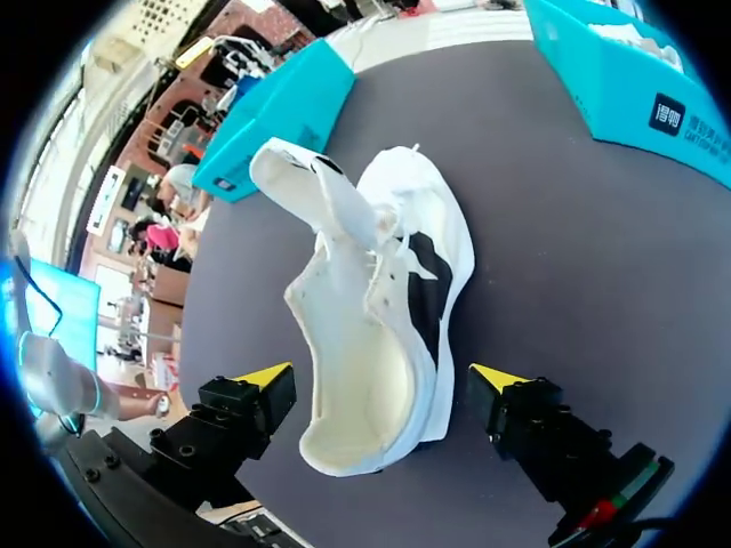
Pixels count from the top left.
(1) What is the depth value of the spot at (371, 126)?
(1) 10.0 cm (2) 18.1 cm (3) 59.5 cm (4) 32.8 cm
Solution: 4
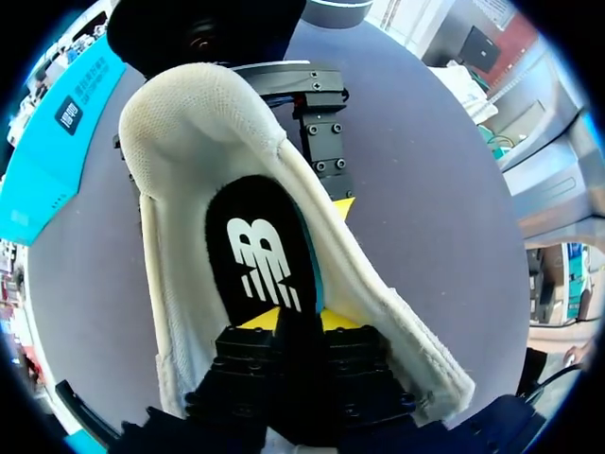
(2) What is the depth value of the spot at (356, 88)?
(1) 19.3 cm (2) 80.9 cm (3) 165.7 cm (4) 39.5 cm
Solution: 1
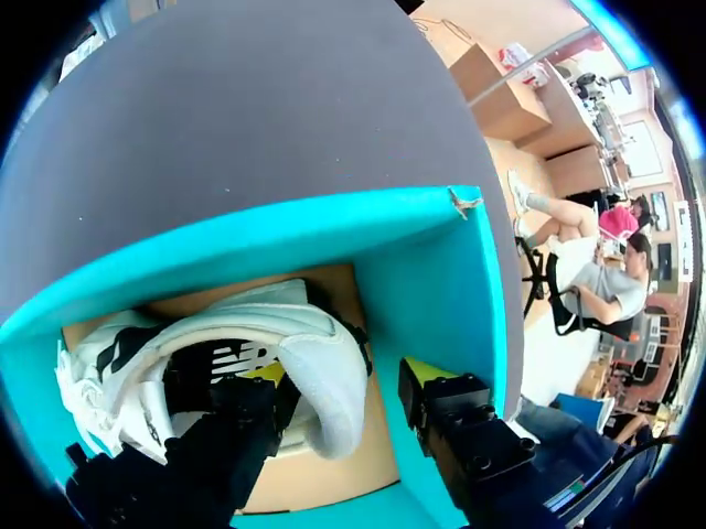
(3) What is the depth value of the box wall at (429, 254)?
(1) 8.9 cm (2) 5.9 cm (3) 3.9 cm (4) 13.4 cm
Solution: 1
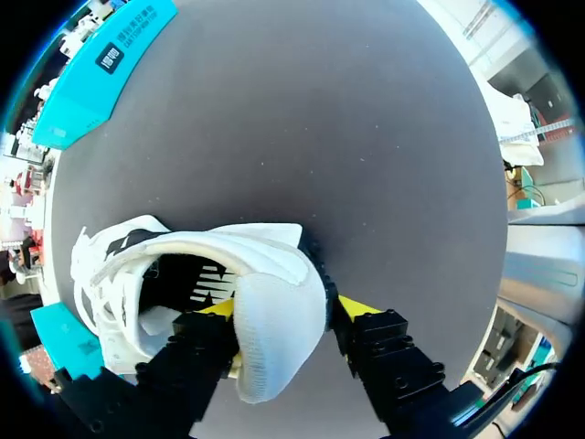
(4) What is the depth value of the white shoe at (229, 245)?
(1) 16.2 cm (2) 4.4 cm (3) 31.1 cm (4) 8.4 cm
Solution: 4
